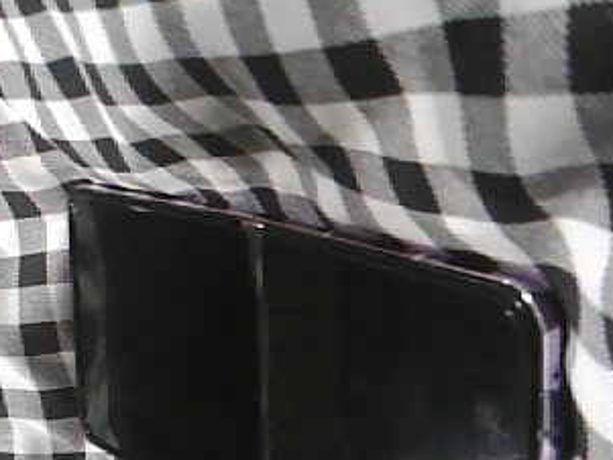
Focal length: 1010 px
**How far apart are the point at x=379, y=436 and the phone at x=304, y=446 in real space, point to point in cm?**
My estimate is 2.4cm.

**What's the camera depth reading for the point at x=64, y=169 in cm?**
Looks like 26.5cm.

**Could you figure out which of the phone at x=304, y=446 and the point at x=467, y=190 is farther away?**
That's the phone at x=304, y=446.

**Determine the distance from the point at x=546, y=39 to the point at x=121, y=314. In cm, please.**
approx 15.9cm

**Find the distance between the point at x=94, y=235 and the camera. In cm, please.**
Somewhere near 25.9cm.

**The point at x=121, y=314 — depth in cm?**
I'd estimate 25.6cm.

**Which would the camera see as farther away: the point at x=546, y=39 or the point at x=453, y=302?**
The point at x=453, y=302 sits farther back.

